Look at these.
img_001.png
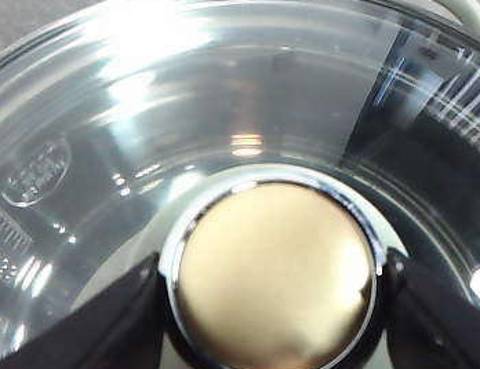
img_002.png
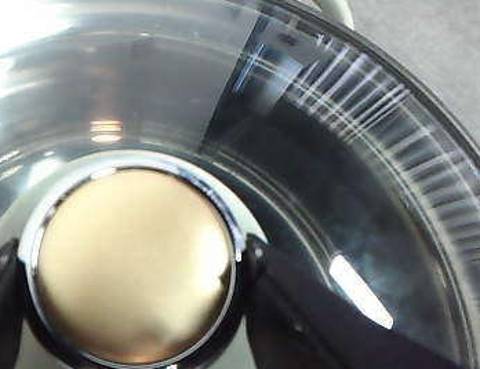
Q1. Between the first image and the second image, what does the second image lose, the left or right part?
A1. left

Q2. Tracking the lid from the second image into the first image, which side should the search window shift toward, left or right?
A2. right

